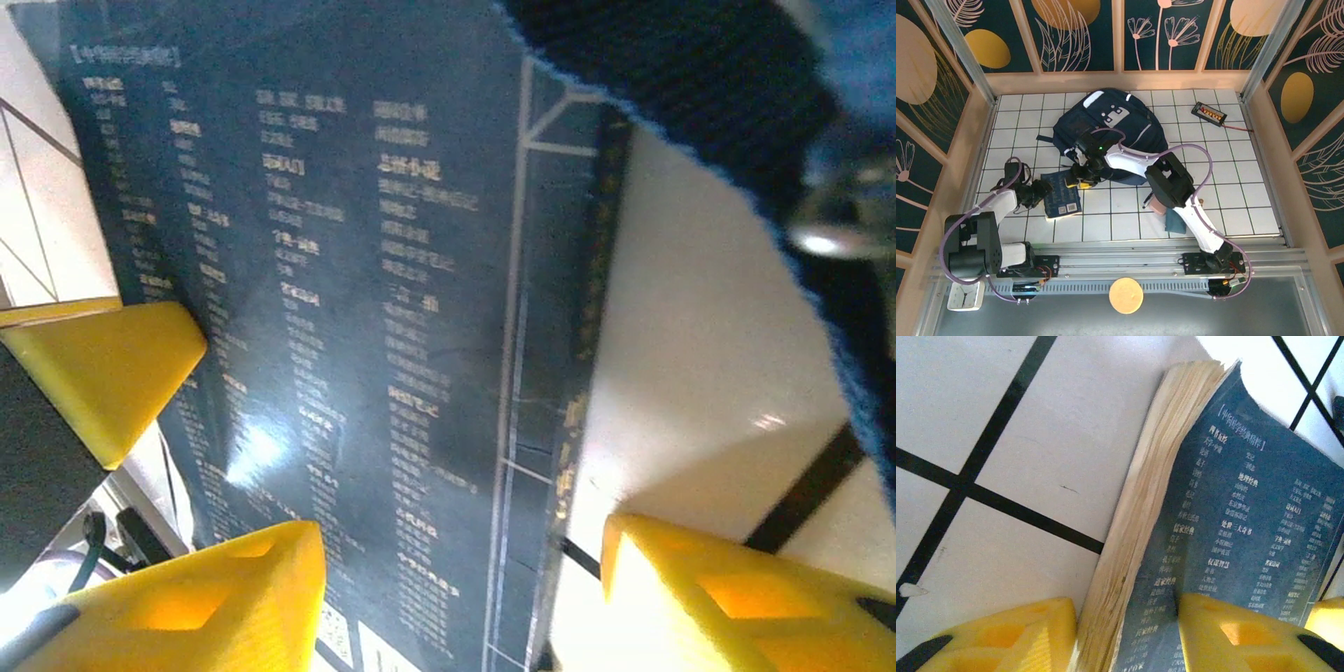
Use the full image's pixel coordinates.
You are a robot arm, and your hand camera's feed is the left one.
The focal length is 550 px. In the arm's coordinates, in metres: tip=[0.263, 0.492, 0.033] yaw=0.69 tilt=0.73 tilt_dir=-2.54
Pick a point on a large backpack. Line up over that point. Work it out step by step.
Large backpack: pixel (672, 99)
Where the gripper would land: (489, 520)
Offset right in the picture ≈ 0.024 m
Offset up in the picture ≈ 0.068 m
Picture right, in the arm's axes = (cos(yaw), sin(yaw)) = (cos(0.69), sin(0.69)) = (0.771, 0.637)
Picture up, in the arm's axes = (-sin(yaw), cos(yaw)) = (-0.637, 0.771)
Move = offset right * picture right + offset up * picture up = 0.024 * (0.771, 0.637) + 0.068 * (-0.637, 0.771) = (-0.025, 0.068) m
New position = tip + move = (0.263, 0.492) + (-0.025, 0.068) = (0.238, 0.560) m
Length of the move = sqrt((-0.025)^2 + 0.068^2) = 0.072 m
Lined up before the move (within 0.02 m)? 0.072 >= 0.02, so no
